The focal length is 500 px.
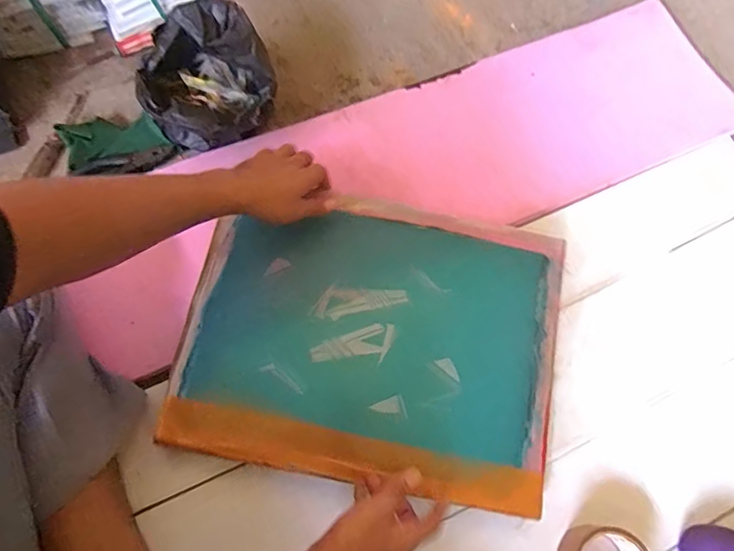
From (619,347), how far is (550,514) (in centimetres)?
23.3

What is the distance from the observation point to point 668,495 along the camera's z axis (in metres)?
0.602

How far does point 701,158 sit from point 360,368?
60.2 cm

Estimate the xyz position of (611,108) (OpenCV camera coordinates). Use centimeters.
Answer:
(37.8, -25.7, 77.6)

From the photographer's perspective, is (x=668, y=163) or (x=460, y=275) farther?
(x=668, y=163)

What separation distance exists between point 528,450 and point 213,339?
391mm

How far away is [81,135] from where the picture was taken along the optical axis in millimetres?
706

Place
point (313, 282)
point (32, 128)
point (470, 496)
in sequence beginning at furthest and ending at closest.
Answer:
1. point (32, 128)
2. point (313, 282)
3. point (470, 496)

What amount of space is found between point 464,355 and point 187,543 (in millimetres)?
384

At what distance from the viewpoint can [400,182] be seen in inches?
28.66

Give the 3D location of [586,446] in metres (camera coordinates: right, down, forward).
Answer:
(0.271, 0.211, 0.619)

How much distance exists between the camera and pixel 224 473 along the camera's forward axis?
1.941 ft

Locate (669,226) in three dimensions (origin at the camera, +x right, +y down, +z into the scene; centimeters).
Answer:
(43.7, -7.1, 72.5)

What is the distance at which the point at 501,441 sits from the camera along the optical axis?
57.6 centimetres

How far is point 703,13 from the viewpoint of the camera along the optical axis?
84.2 centimetres

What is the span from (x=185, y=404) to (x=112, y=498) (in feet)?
0.387

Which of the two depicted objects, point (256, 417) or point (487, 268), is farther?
point (487, 268)

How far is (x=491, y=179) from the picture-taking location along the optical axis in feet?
2.408

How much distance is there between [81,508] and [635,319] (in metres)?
0.704

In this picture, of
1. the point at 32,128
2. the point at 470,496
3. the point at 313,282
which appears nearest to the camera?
the point at 470,496

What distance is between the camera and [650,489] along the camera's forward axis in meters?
0.603

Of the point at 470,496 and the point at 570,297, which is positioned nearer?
the point at 470,496

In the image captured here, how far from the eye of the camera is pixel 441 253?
0.647m
